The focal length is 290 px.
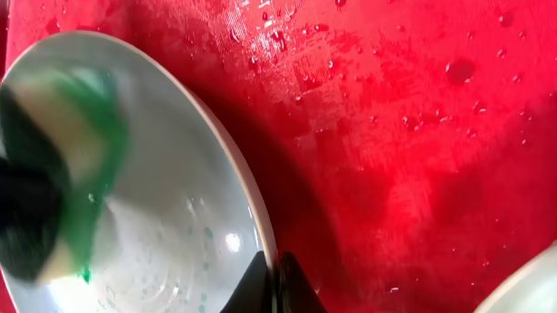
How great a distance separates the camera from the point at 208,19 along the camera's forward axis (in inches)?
4.20

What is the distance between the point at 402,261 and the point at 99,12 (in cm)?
15.7

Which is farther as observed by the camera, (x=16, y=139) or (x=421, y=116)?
(x=16, y=139)

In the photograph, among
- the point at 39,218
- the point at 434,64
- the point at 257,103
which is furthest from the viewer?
the point at 39,218

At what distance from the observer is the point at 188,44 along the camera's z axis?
0.367ft

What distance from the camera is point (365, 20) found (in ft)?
0.282

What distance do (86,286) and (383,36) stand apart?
171 millimetres

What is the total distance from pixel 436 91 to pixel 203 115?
74 millimetres

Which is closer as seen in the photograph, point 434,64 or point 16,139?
point 434,64

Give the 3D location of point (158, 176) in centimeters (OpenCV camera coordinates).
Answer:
(-4.9, 0.8, 11.9)

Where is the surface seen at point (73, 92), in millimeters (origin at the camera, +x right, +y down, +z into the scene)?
(-84, -26, 119)

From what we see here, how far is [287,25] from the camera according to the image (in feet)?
0.313

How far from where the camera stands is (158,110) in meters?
0.113

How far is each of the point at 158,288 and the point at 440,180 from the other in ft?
0.395

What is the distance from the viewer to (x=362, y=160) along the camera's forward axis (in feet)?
0.305

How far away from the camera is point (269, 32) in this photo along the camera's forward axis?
9.8 centimetres

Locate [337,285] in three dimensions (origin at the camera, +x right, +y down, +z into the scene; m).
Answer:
(0.021, 0.045, 0.103)

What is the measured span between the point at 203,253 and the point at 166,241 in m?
0.020

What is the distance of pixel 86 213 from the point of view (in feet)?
0.442

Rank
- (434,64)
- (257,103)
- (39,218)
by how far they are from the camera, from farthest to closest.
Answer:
(39,218) > (257,103) > (434,64)

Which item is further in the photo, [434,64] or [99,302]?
[99,302]

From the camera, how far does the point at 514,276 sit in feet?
0.263

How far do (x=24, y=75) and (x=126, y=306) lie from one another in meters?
0.110
